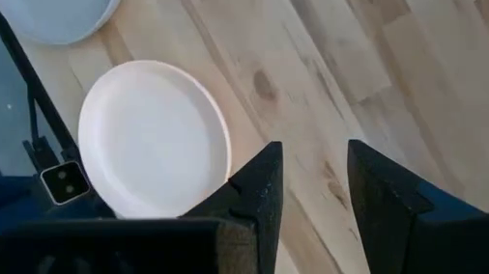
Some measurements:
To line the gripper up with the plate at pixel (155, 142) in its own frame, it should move 0.160 m to the left and 0.113 m down.
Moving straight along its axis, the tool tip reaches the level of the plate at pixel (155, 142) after 0.220 m.
